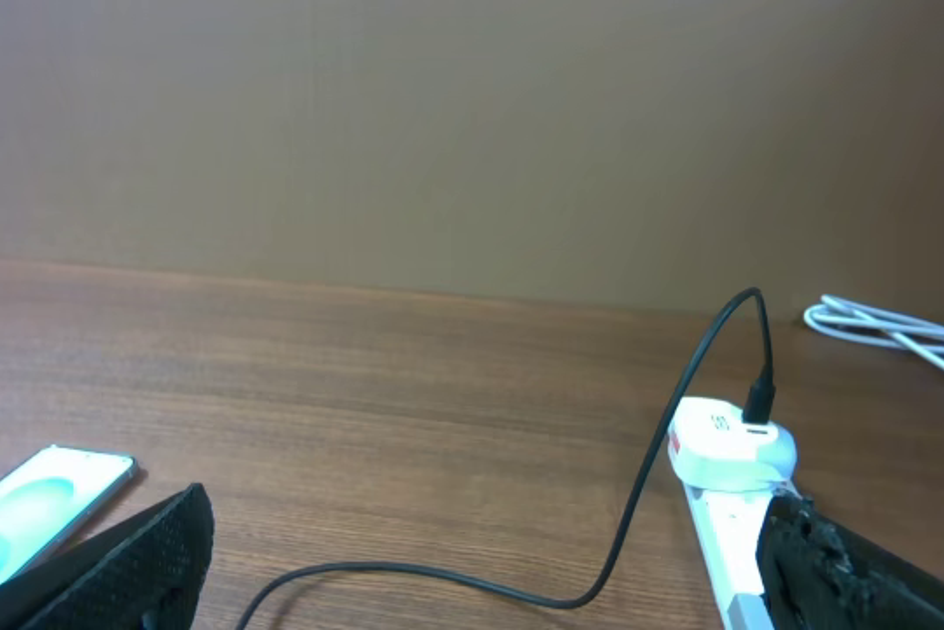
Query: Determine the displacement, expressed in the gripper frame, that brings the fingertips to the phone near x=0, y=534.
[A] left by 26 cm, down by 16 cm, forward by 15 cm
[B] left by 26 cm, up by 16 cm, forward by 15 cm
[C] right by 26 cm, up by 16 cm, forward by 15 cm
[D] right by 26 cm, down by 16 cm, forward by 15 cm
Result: [A]
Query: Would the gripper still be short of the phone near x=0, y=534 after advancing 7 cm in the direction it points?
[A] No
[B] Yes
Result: [B]
